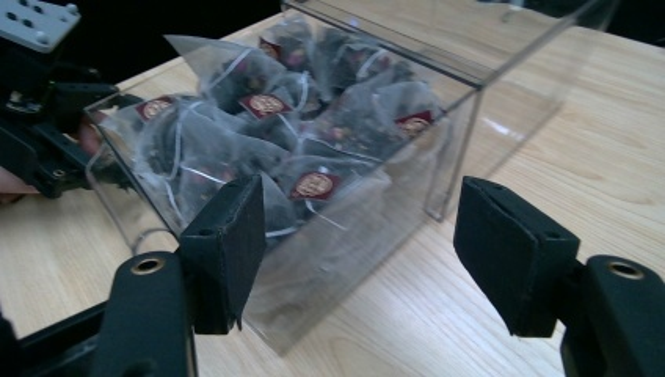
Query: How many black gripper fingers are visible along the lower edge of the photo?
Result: There are two black gripper fingers along the lower edge.
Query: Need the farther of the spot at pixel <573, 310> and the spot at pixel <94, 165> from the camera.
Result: spot at pixel <94, 165>
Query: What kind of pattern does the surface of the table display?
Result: A light wood grain.
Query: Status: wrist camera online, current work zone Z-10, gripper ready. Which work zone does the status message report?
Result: The status message reports work zone Z-10.
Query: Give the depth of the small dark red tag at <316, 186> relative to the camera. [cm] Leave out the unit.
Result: 15.1
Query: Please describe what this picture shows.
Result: The picture shows a transparent box filled with mesh sachets bearing dark red tags on a light wooden surface, with black robotic gripper parts in the foreground and at the left.
